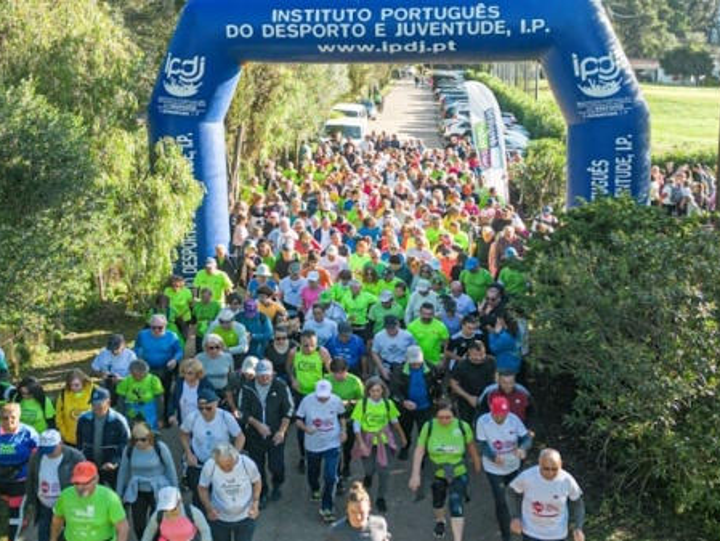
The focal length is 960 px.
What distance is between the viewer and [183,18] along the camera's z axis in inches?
565

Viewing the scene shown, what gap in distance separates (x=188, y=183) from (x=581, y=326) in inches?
282

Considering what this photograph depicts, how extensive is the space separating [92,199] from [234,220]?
623 cm

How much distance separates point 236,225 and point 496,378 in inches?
324

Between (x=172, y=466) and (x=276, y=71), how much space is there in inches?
566

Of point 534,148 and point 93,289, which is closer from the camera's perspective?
point 93,289

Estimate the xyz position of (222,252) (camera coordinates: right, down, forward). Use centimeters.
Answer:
(-201, -26, 1391)

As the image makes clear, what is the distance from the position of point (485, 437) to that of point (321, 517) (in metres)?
1.90

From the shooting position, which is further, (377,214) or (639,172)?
(377,214)

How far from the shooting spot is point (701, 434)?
8.23 m

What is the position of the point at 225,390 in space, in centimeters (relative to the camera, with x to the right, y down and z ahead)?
(-133, 119, 942)

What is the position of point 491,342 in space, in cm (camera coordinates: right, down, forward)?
(141, 77, 1028)

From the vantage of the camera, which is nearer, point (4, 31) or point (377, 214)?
point (4, 31)

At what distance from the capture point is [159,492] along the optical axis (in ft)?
22.7

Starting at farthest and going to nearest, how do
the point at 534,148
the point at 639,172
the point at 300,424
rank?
the point at 534,148 → the point at 639,172 → the point at 300,424

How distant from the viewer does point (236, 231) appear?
16.5 metres

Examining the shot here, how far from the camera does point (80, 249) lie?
11226mm

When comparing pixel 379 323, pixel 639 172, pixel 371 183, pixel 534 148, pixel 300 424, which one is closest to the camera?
pixel 300 424

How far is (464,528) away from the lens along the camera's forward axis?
8.92 m

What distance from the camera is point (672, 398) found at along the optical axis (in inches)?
320

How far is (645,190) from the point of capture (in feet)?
44.9

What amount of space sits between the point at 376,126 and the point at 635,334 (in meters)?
43.9

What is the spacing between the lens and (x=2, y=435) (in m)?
8.16
